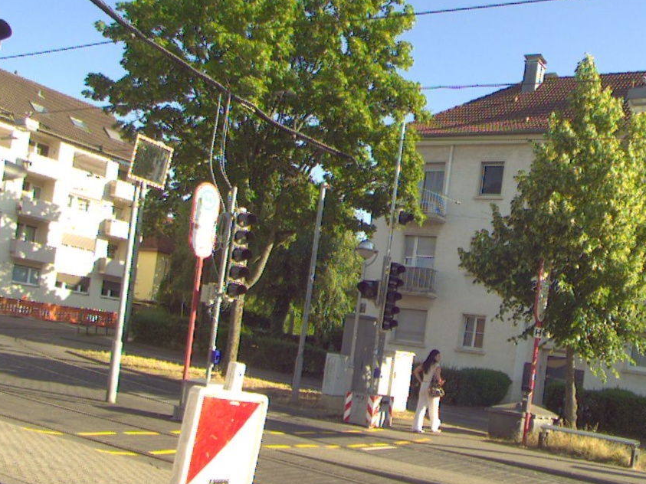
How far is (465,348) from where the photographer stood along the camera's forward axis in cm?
2871

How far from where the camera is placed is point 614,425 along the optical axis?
21155 mm

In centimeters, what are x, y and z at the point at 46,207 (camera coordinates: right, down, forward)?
(-1833, -201, 5337)

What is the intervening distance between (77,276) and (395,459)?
159 ft

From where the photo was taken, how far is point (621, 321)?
14.2 meters

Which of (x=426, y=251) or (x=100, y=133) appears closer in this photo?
(x=426, y=251)

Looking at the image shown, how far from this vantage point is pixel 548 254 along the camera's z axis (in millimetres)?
14223

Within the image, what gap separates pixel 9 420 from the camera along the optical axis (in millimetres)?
10031

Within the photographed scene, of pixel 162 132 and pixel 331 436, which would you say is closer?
pixel 331 436

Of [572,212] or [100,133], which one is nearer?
[572,212]

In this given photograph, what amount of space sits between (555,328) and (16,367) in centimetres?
1199

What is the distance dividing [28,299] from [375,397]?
43.7m

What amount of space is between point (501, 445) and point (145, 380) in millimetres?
9099

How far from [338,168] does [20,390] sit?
955cm

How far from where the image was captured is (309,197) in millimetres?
19116

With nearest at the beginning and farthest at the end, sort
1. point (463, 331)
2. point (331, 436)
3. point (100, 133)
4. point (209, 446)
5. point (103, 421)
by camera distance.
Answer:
point (209, 446)
point (103, 421)
point (331, 436)
point (463, 331)
point (100, 133)

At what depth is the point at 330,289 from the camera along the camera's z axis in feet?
141

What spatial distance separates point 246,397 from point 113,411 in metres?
5.32

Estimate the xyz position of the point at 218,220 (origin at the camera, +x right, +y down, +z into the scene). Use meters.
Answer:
(-1.69, -0.32, 12.81)

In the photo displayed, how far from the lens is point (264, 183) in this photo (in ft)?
68.4

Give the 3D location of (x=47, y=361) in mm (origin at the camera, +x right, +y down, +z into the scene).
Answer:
(-7276, 3117, 20776)

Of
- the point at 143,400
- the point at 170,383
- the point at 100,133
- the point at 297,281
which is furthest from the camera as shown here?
the point at 100,133

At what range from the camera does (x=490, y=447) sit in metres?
13.6
